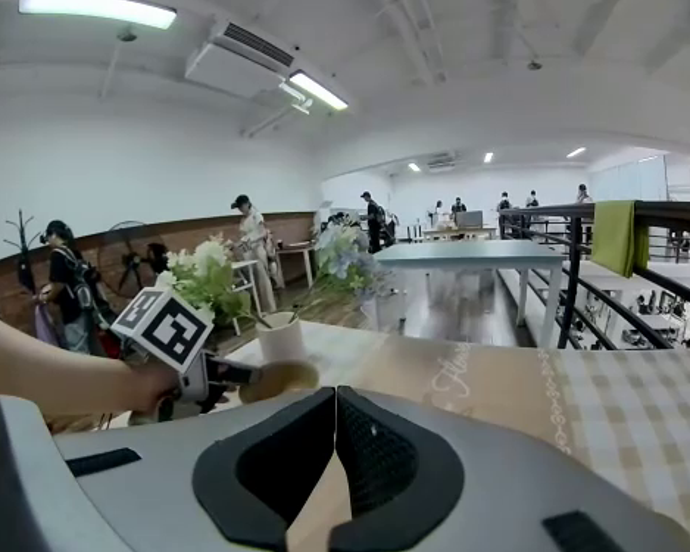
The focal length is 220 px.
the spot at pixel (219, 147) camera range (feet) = 8.6
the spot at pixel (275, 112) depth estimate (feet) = 9.3
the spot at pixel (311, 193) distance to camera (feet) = 13.7
